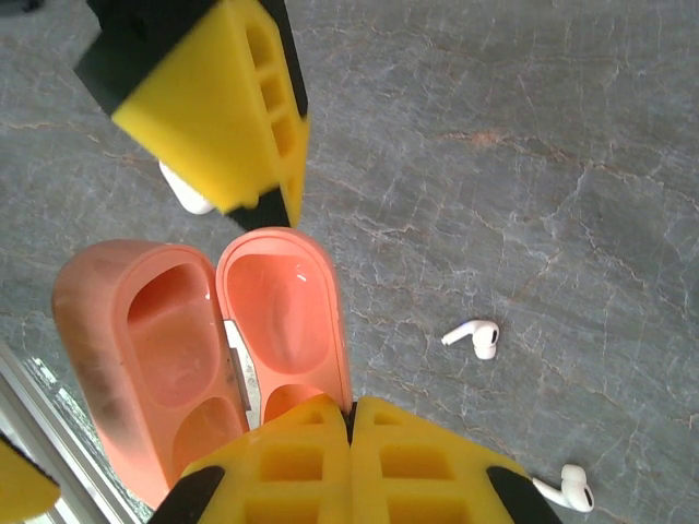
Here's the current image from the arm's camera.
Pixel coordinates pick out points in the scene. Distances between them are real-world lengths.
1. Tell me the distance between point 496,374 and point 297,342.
about 20.5cm
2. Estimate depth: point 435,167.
about 27.4cm
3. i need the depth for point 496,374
about 25.3cm
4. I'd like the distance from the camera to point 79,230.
about 34.3cm
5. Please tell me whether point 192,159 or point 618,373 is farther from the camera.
point 618,373
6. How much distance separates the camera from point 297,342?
about 8.0cm
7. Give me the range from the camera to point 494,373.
about 25.3cm
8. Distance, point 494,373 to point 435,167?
about 13.3cm
